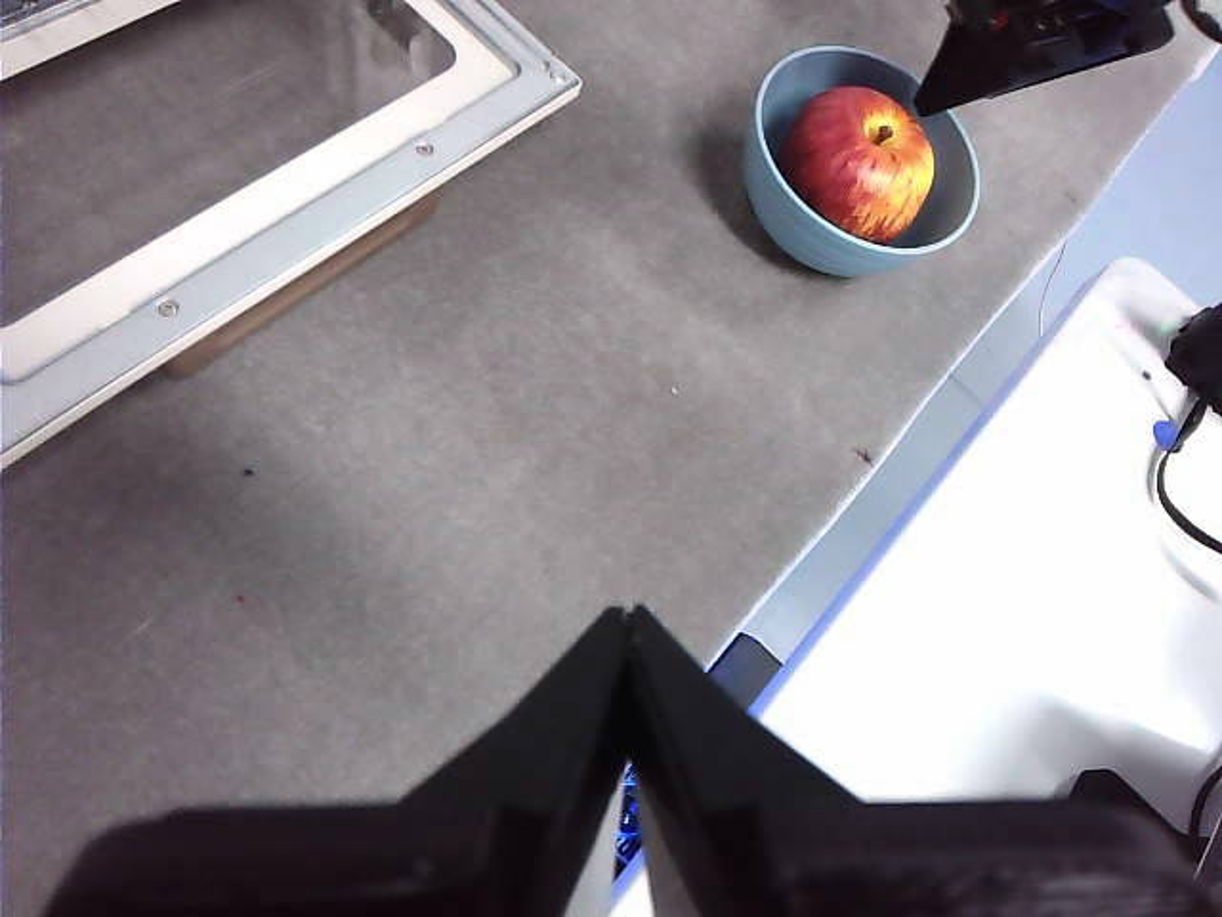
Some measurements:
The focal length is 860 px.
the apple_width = 7.0 centimetres
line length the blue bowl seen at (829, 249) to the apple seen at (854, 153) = 4.3 centimetres
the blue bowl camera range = 41.1 centimetres
